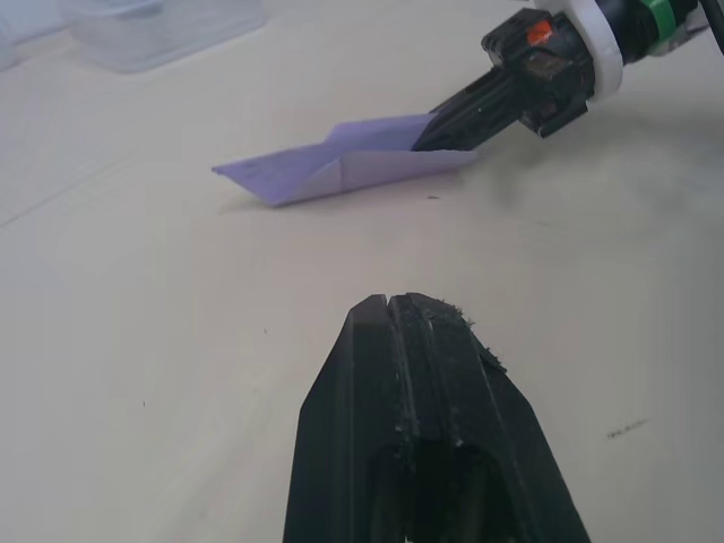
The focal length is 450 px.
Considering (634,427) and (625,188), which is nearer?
(634,427)

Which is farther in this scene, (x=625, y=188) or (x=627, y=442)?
(x=625, y=188)

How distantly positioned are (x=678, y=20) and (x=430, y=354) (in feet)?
0.787

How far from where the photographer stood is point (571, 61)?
0.692 feet

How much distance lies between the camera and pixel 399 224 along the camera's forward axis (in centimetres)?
24.5

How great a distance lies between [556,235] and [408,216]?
7.7cm

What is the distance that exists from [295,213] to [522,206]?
129 millimetres

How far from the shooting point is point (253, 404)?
176mm

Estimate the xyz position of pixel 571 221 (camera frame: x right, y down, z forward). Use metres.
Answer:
(0.109, -0.026, 0.231)

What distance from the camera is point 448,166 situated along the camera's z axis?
0.851 feet

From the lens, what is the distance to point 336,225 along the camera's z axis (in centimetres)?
25.2

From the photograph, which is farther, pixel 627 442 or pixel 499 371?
pixel 627 442

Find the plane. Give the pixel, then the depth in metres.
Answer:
[338, 170], 0.250 metres

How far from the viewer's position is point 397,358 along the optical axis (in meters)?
0.067

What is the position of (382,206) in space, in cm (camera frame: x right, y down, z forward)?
(1.2, -3.7, 25.9)

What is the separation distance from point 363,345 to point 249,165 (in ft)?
0.659

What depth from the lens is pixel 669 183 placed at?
9.65 inches

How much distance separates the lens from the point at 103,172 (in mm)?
322
